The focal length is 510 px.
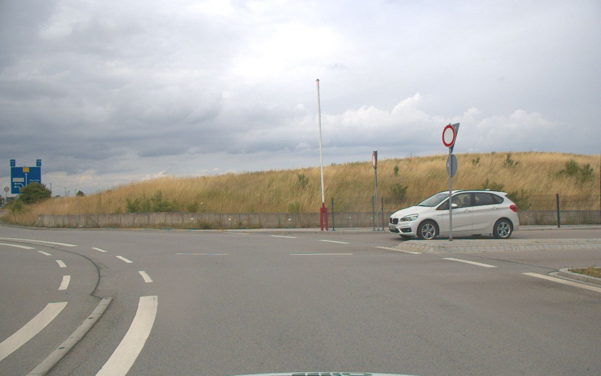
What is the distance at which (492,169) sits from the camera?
37.8m

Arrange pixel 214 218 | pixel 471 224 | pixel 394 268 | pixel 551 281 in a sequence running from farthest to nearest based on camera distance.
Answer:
pixel 214 218 > pixel 471 224 > pixel 394 268 > pixel 551 281

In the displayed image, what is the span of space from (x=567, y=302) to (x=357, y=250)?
7278mm

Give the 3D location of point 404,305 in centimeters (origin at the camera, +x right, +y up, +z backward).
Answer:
(134, -156, -689)

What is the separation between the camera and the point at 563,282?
8377 millimetres

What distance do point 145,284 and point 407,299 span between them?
445 centimetres

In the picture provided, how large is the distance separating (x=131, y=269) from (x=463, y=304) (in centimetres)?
685

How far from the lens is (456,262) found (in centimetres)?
1096

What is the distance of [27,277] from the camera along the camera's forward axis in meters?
9.88

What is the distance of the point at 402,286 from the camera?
27.1 ft

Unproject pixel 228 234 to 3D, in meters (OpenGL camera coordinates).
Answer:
(-3.26, -1.98, -21.33)

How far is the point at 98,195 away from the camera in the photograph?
38809mm

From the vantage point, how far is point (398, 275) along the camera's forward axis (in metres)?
9.19

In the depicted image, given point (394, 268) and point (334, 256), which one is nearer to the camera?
point (394, 268)

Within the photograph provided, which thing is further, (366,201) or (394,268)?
(366,201)

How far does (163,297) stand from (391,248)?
7853 mm

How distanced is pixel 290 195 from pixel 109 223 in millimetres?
10358

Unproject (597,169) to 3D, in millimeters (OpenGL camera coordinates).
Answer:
(22856, 1185, -39546)

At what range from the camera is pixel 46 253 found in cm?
1499

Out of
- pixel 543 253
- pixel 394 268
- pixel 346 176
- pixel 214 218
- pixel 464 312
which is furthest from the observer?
pixel 346 176

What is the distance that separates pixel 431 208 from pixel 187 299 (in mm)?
10314

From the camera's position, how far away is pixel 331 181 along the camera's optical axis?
115ft

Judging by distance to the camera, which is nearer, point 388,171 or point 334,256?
point 334,256
